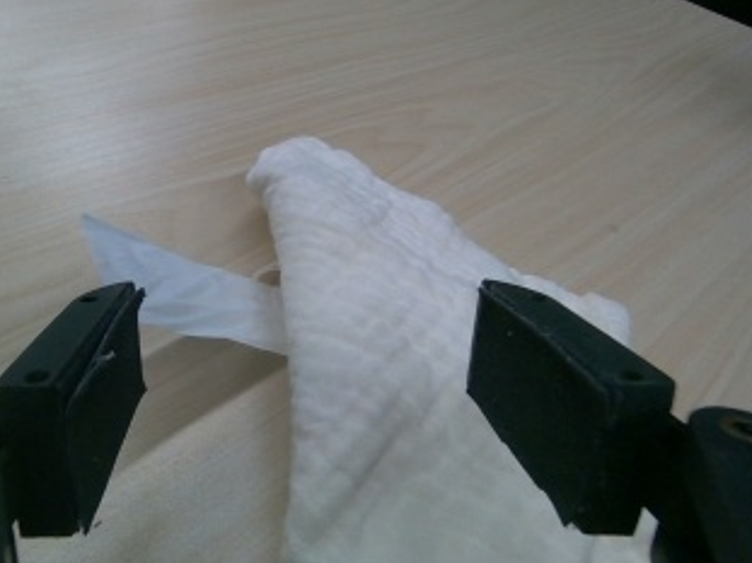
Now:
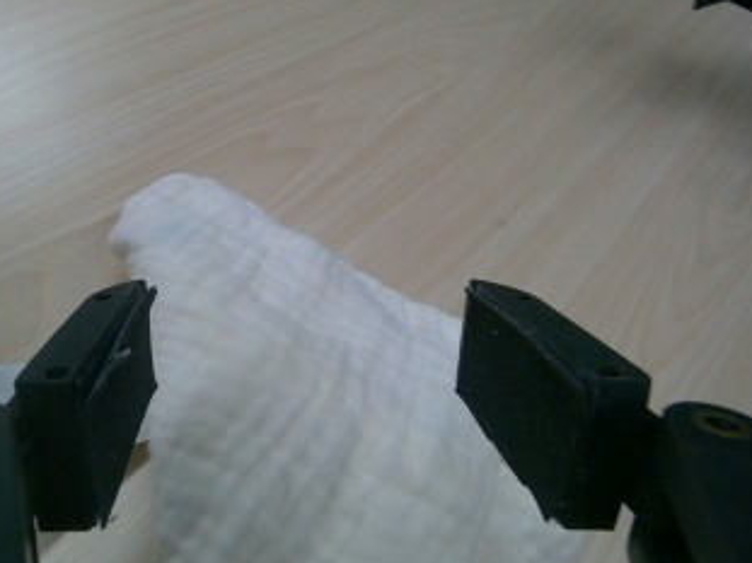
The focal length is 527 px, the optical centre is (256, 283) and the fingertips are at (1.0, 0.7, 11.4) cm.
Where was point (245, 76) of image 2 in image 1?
[360, 81]
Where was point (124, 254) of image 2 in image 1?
[261, 191]
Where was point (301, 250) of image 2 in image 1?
[423, 209]
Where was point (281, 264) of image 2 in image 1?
[405, 217]
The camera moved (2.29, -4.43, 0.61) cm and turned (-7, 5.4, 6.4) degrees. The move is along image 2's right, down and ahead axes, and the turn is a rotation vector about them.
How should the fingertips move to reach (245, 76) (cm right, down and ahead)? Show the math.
In image 1: (360, 81)
Lens distortion: small
Corrected for the turn = (360, 81) rotated by (7, -5.4, -6.4) degrees = (286, -2)
Shift in y = -2 − 76 = -78 px
Pixels from centre = -2 − 283 = -285 px
Depth = (focal length × move down − pixels from centre × move ahead) ÷ shift = (527 × (-4.43) − (-285) × 0.61) ÷ (-78) = (-2334.61 − (-173.85)) ÷ (-78) = -2160.76 ÷ (-78) = 27.7 cm
Right of the camera = (x − centre x) × depth ÷ focal length = (245 − 256) × 27.7 ÷ 527 = -0.6 cm
Down from the camera = (y − centre y) × depth ÷ focal length = (76 − 283) × 27.7 ÷ 527 = -10.9 cm
Offset = (right, down, depth) − fingertips = (-0.6, -10.9, 27.7) − (1.0, 0.7, 11.4) = (-1.6, -11.6, 16.3) cm
Would the fingertips close on that exact spot? no
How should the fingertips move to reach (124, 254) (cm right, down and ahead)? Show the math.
In image 1: (261, 191)
Lens distortion: small
Corrected for the turn = (261, 191) rotated by (7, -5.4, -6.4) degrees = (196, 125)
Shift in y = 125 − 254 = -129 px
Pixels from centre = 125 − 283 = -158 px
Depth = (focal length × move down − pixels from centre × move ahead) ÷ shift = (527 × (-4.43) − (-158) × 0.61) ÷ (-129) = (-2334.61 − (-96.38)) ÷ (-129) = -2238.23 ÷ (-129) = 17.4 cm
Right of the camera = (x − centre x) × depth ÷ focal length = (124 − 256) × 17.4 ÷ 527 = -4.4 cm
Down from the camera = (y − centre y) × depth ÷ focal length = (254 − 283) × 17.4 ÷ 527 = -1.0 cm
Offset = (right, down, depth) − fingertips = (-4.4, -1.0, 17.4) − (1.0, 0.7, 11.4) = (-5.4, -1.7, 6.0) cm
Would the fingertips close on that exact spot? no
